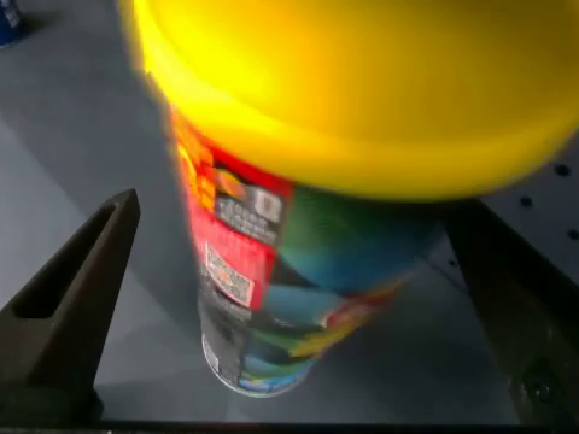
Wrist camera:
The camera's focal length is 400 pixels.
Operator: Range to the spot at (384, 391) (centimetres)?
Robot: 23.8 centimetres
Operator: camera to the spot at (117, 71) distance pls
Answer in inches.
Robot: 14.1 inches
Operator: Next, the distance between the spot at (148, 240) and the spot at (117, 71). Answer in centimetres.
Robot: 19.0 centimetres
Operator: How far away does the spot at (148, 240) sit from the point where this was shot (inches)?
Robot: 10.4 inches
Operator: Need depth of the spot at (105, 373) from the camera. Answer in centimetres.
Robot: 21.4 centimetres
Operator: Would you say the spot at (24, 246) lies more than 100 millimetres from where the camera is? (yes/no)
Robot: yes
